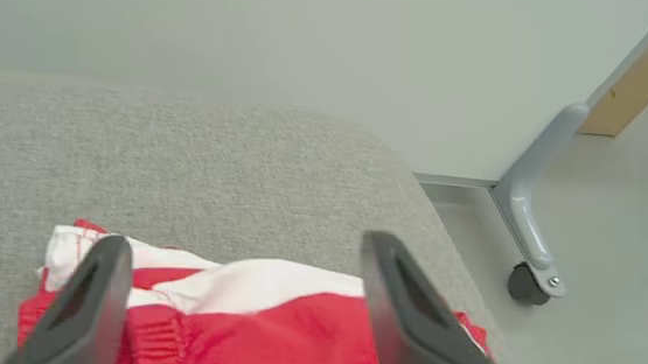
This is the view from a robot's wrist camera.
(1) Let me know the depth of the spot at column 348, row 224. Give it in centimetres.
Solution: 34.5
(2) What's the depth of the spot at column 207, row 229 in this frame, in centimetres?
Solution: 29.1
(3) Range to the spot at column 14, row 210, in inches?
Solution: 9.8
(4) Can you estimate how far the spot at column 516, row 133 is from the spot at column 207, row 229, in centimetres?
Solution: 71.2
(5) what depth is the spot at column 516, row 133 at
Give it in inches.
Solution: 35.9
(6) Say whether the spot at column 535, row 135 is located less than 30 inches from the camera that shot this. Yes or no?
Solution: No.
